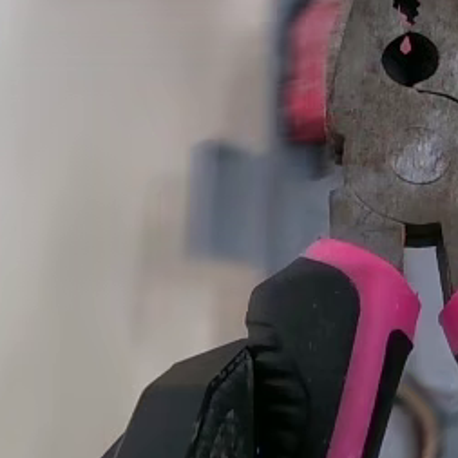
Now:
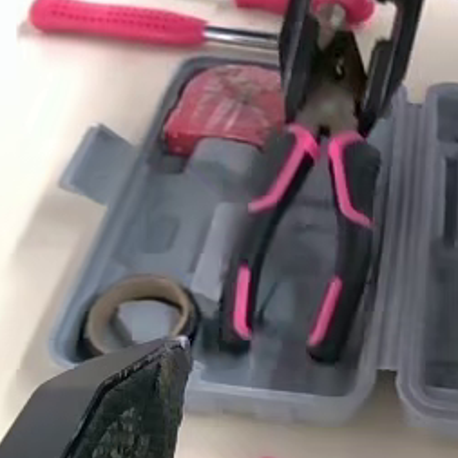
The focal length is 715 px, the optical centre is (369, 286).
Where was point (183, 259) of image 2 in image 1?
hidden
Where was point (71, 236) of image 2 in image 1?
[208, 297]
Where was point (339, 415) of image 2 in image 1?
out of view
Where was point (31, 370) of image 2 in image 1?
out of view
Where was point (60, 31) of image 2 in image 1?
out of view
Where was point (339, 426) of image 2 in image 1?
out of view
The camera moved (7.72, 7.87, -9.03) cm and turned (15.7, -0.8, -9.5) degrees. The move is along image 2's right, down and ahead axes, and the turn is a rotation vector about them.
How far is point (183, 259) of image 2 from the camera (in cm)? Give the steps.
In image 1: hidden, so can't triangulate
Depth: about 28.8 cm
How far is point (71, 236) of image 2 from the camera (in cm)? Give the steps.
In image 1: (208, 297)
Lens distortion: small
With the camera's turn undone = (208, 297) rotated by (-15.7, 0.8, 9.5) degrees = (196, 470)
Disparity in y = 470 - 236 = 234 px
Pixels from centre = 470 - 286 = 184 px
Depth = (focal length * move down - pixels from centre * move ahead) / disparity = (715 * 7.87 - 184 * (-9.03)) / 234 = (5627.05 - (-1661.52)) / 234 = 7288.57 / 234 = 31.1 cm
